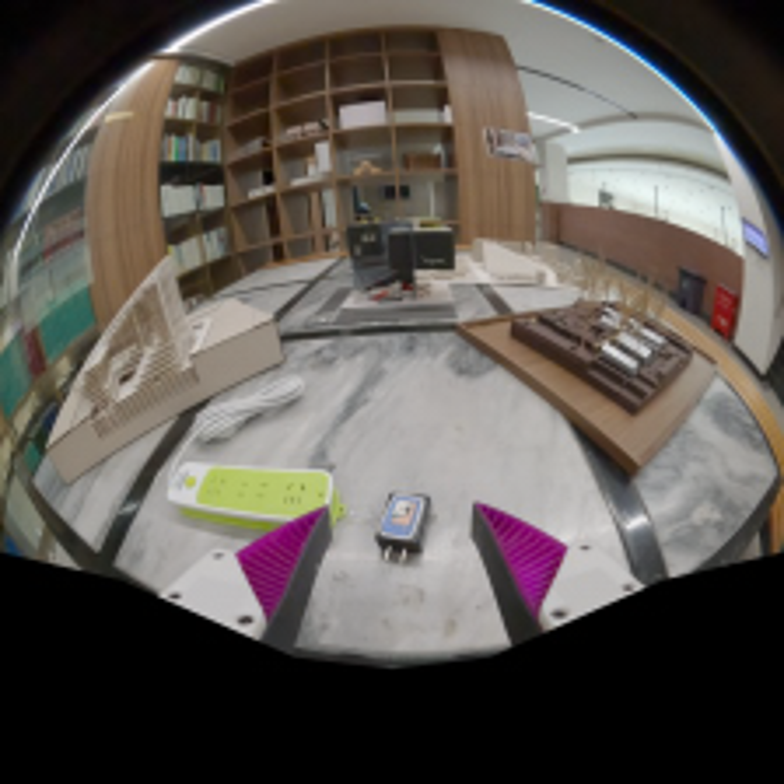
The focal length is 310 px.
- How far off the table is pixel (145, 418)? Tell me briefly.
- It's 26 mm up.
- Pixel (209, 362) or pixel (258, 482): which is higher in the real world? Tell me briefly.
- Pixel (209, 362) is higher.
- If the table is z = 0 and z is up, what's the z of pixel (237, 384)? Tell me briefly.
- Its height is 0 mm.
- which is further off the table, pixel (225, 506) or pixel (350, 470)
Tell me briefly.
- It's pixel (225, 506).
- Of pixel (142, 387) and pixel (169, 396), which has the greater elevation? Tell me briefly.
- It's pixel (142, 387).
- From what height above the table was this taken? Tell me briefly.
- The camera is at 247 mm.
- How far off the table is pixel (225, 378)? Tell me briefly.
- Its height is 21 mm.
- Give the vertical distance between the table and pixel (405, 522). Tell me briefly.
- It's 25 mm up.
